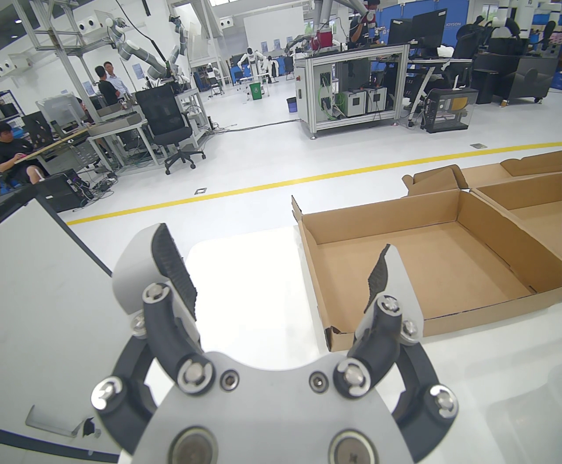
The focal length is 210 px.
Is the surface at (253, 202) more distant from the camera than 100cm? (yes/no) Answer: yes
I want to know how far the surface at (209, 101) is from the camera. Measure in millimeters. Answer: 5872
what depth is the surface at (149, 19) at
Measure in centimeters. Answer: 339.6
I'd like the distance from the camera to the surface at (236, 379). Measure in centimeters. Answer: 6.1
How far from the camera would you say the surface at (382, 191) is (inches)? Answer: 70.2
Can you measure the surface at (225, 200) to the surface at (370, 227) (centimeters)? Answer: 185.3
